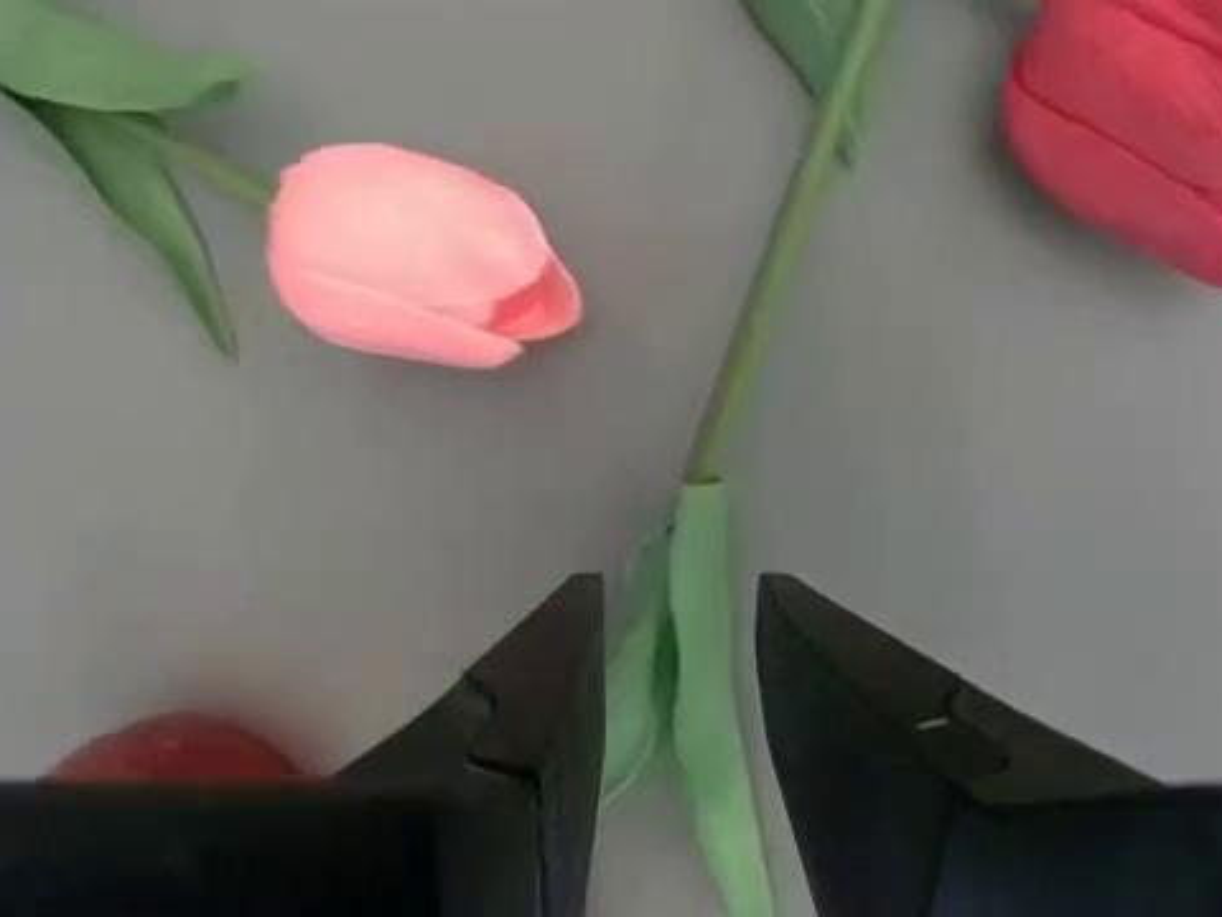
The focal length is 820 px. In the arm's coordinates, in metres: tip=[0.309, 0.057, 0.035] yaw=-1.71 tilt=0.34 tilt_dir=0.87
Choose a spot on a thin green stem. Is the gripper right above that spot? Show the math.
Thin green stem: at (818, 166)
Spot straight below the gripper: (720, 549)
Gap right in the image ≈ 0.012 m
Gap up in the image ≈ 0.060 m
Image right, in the arm's axes = (cos(yaw), sin(yaw)) = (cos(-1.71), sin(-1.71)) = (-0.139, -0.990)
Image up, in the arm's axes = (-sin(yaw), cos(yaw)) = (0.990, -0.139)
Move = gap right · image right + gap up · image up = 0.012 · (-0.139, -0.990) + 0.060 · (0.990, -0.139) = (0.058, -0.020) m
Target = tip + move = (0.309, 0.057) + (0.058, -0.020) = (0.367, 0.037) m
Distance to move = √(0.058² + (-0.020)²) = 0.061 m
Lined up (within 0.02 m)? 0.061 ≥ 0.02, so no
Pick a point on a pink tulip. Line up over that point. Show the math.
Pink tulip: at (416, 268)
Spot straight below the gripper: (720, 549)
Gap right in the image ≈ -0.044 m
Gap up in the image ≈ 0.044 m
Image right, in the arm's axes = (cos(yaw), sin(yaw)) = (cos(-1.71), sin(-1.71)) = (-0.139, -0.990)
Image up, in the arm's axes = (-sin(yaw), cos(yaw)) = (0.990, -0.139)
Move = gap right · image right + gap up · image up = -0.044 · (-0.139, -0.990) + 0.044 · (0.990, -0.139) = (0.050, 0.037) m
Target = tip + move = (0.309, 0.057) + (0.050, 0.037) = (0.359, 0.094) m
Distance to move = √(0.050² + 0.037²) = 0.062 m
Lined up before moving (within 0.02 m)? 0.062 ≥ 0.02, so no
